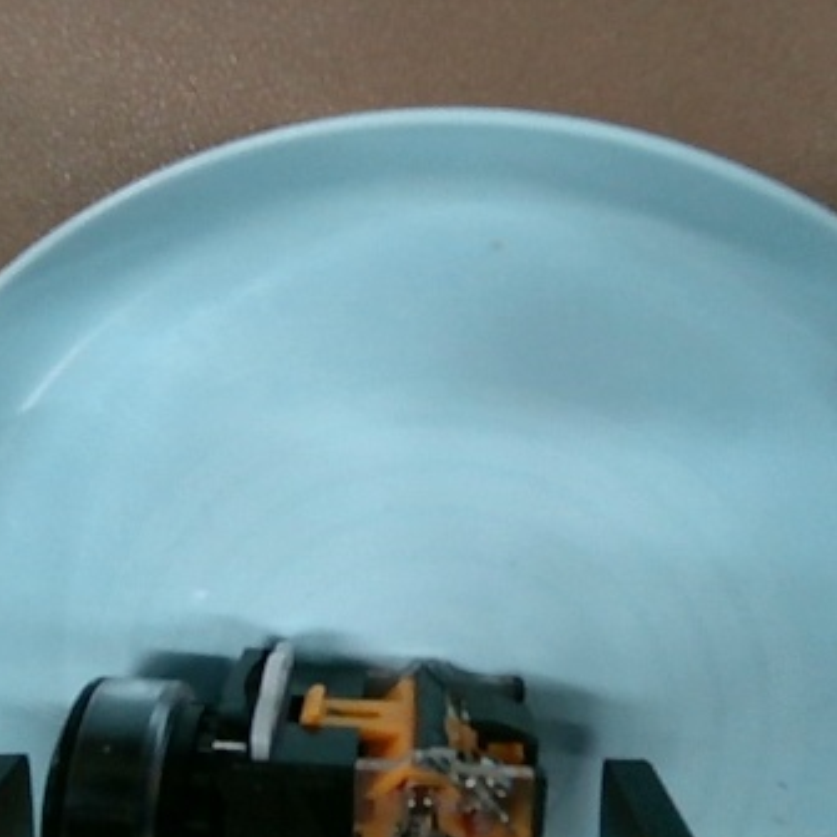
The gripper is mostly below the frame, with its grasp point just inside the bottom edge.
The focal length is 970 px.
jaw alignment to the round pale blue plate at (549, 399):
0.03 m to the right; 0.07 m up
